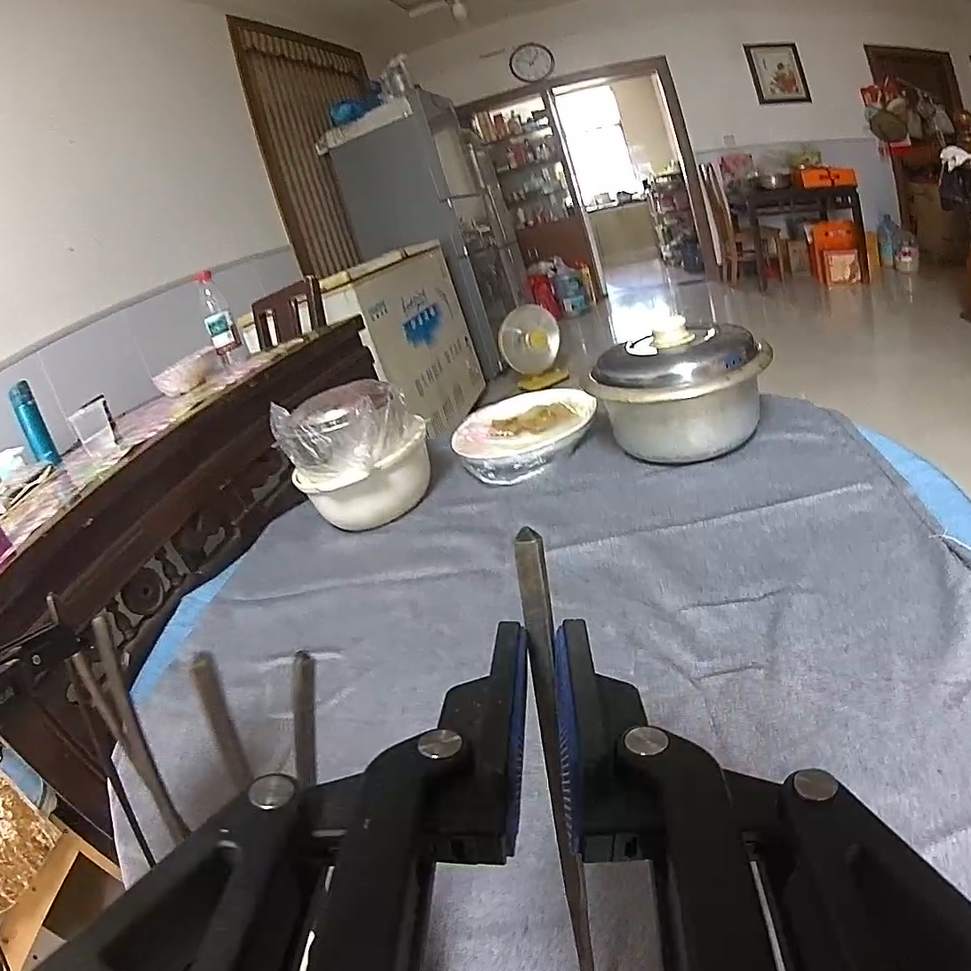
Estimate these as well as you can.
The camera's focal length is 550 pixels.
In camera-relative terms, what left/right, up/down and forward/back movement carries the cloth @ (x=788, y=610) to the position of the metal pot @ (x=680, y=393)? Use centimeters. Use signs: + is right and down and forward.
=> (-4.0, -18.4, +16.2)
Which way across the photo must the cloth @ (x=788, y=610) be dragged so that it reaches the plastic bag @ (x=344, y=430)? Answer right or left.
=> left
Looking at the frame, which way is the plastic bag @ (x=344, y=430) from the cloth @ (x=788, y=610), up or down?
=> up
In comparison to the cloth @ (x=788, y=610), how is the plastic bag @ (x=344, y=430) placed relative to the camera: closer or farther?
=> farther
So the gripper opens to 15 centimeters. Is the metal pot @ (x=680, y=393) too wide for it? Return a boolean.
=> true
